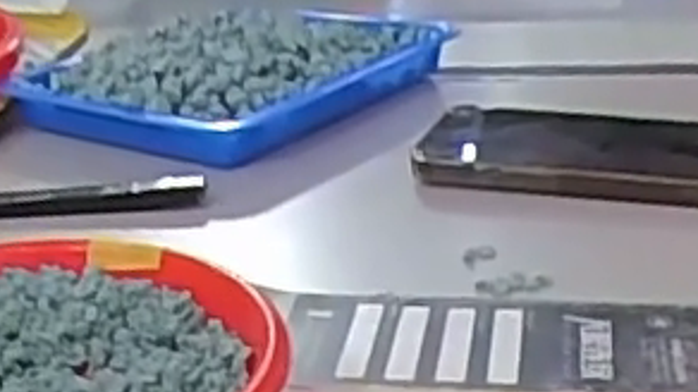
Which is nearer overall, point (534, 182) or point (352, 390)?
point (352, 390)

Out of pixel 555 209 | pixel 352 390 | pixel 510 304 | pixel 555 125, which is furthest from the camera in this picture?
pixel 555 125

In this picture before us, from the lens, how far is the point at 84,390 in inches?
15.34

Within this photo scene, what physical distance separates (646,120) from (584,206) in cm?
8.6

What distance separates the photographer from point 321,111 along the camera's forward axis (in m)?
0.651

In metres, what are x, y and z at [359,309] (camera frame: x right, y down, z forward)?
(0.004, 0.041, 0.477)

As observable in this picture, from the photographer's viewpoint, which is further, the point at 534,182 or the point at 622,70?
the point at 622,70

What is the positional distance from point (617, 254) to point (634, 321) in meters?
0.098

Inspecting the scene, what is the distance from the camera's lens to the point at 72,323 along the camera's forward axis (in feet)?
1.459

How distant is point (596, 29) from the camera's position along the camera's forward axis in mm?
856

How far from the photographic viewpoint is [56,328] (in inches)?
17.45

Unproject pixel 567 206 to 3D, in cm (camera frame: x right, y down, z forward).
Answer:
(9.4, 0.5, 57.2)

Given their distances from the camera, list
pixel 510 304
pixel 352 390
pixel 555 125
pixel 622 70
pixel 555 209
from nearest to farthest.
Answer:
pixel 352 390 < pixel 510 304 < pixel 555 209 < pixel 555 125 < pixel 622 70

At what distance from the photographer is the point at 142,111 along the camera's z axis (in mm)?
641

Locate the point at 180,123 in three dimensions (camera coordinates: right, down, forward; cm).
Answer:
(-7.9, -3.4, 62.3)

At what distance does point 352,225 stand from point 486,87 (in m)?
0.203

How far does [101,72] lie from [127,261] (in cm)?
21.6

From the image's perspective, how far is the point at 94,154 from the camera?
0.662 meters

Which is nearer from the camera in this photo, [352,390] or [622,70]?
[352,390]

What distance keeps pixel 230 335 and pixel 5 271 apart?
0.094m

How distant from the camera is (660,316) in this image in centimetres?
46.2

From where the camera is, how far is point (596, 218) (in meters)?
0.567
